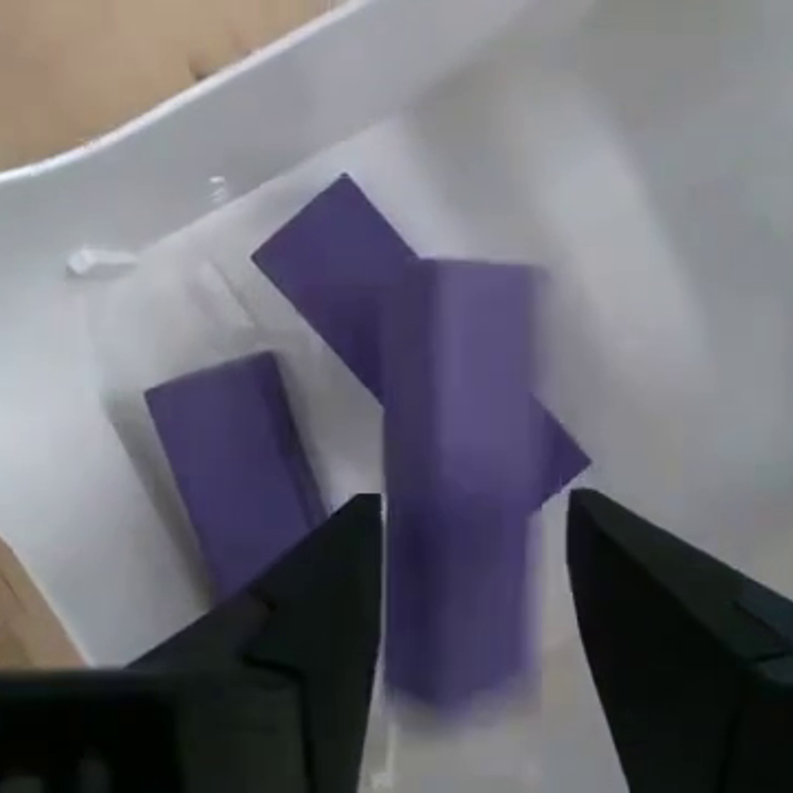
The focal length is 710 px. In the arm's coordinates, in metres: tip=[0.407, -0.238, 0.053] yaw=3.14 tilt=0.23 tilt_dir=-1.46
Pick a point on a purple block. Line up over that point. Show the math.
Purple block: at (221, 417)
Where the gripper would land: (467, 451)
Error right in the image ≈ -0.050 m
Error up in the image ≈ 0.011 m
Image right, in the arm's axes = (cos(yaw), sin(yaw)) = (cos(3.14), sin(3.14)) = (-1.000, 0.002)
Image up, in the arm's axes = (-sin(yaw), cos(yaw)) = (-0.002, -1.000)
Move = error right * image right + error up * image up = -0.050 * (-1.000, 0.002) + 0.011 * (-0.002, -1.000) = (0.050, -0.011) m
Goal = tip + move = (0.407, -0.238) + (0.050, -0.011) = (0.457, -0.249) m
Length of the move = sqrt(0.050^2 + (-0.011)^2) = 0.051 m
Already lined up (within 0.02 m)? 0.051 >= 0.02, so no
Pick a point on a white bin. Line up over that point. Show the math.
White bin: at (789, 177)
Where the gripper would land: (467, 451)
Error right in the image ≈ 0.065 m
Error up in the image ≈ 0.059 m
Image right, in the arm's axes = (cos(yaw), sin(yaw)) = (cos(3.14), sin(3.14)) = (-1.000, 0.002)
Image up, in the arm's axes = (-sin(yaw), cos(yaw)) = (-0.002, -1.000)
Move = error right * image right + error up * image up = 0.065 * (-1.000, 0.002) + 0.059 * (-0.002, -1.000) = (-0.065, -0.059) m
Goal = tip + move = (0.407, -0.238) + (-0.065, -0.059) = (0.342, -0.297) m
Length of the move = sqrt((-0.065)^2 + (-0.059)^2) = 0.088 m
Already lined up (within 0.02 m)? 0.088 >= 0.02, so no
